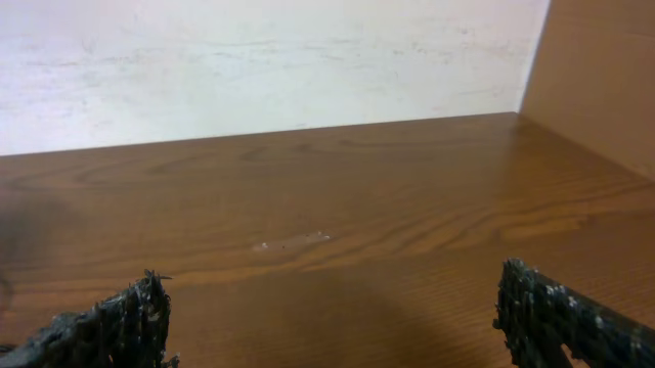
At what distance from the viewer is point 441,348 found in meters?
0.257

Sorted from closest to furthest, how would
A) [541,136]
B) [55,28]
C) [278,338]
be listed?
[278,338]
[55,28]
[541,136]

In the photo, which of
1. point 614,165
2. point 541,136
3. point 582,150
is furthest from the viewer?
point 541,136

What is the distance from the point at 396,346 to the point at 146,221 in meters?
0.312

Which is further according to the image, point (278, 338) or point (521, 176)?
point (521, 176)

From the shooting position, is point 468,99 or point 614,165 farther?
point 468,99

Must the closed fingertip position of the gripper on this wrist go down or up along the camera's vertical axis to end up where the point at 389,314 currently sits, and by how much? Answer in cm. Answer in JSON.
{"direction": "down", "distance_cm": 7.9}

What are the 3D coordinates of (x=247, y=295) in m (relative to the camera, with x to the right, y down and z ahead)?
(-0.070, 0.104, 0.301)

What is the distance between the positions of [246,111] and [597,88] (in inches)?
23.01

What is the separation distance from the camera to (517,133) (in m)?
0.611

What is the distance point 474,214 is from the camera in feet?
1.326

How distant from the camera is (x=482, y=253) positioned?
34.7 centimetres

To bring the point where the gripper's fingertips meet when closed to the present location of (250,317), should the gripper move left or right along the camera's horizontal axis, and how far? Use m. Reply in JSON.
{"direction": "left", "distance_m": 0.063}

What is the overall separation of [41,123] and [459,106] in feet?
2.456

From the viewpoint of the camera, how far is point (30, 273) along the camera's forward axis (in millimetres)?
327

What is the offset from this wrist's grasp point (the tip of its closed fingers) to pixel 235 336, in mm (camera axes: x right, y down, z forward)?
(-71, 91, 173)

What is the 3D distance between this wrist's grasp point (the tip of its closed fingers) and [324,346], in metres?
0.190

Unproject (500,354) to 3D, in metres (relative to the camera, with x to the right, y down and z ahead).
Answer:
(0.045, 0.044, 0.084)

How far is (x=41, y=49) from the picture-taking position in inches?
18.99

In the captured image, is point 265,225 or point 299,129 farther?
point 299,129

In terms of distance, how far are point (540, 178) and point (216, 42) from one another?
1.747 ft

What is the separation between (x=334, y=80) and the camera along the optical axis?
594mm

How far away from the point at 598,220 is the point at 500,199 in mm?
106

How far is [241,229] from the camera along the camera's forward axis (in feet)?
1.254

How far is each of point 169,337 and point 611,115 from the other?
2.190ft

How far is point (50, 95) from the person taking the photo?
20.26 inches

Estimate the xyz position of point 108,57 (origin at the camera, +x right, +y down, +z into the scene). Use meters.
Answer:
(-0.330, -0.191, 0.504)
